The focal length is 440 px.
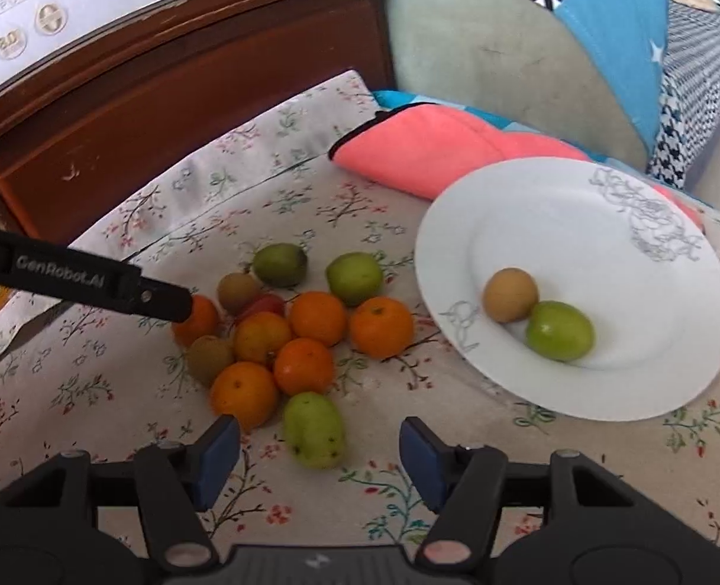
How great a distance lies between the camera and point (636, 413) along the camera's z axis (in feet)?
0.57

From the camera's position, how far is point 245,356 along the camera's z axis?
219 millimetres

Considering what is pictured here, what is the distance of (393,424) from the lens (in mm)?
202

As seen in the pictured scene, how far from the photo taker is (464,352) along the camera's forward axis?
0.686ft

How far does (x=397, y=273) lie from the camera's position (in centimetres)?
27.2

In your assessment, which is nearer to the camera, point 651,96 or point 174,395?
point 174,395

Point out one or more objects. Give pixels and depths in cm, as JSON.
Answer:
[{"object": "brown kiwi", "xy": [509, 295], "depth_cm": 21.4}, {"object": "white plate", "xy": [617, 374], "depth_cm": 19.2}, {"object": "green fruit", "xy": [558, 329], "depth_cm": 19.5}]

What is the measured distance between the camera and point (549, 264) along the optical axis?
0.25 meters

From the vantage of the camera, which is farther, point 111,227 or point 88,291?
point 111,227

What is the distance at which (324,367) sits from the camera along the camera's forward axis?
0.21 m

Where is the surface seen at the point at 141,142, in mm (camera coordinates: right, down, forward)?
(-190, -137, 343)

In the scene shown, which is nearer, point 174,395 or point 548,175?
point 174,395

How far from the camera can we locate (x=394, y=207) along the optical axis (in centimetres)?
32.5

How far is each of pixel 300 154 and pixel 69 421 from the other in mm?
302

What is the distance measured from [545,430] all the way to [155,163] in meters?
0.37

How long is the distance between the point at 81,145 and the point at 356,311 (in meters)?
0.28

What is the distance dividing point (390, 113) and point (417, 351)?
220 mm

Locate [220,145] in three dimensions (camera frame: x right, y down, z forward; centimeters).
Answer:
(-12.6, -13.7, 37.7)
